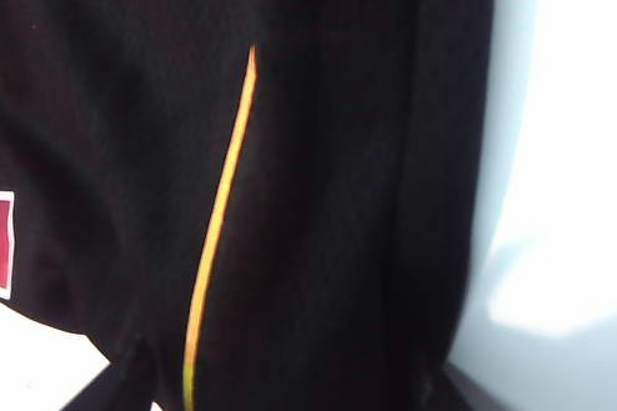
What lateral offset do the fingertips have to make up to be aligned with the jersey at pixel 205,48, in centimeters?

Should be 1.9 centimeters left.

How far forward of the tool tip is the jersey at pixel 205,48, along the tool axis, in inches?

Estimated 1.9 inches.

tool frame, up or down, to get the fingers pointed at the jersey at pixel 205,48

Shift up.

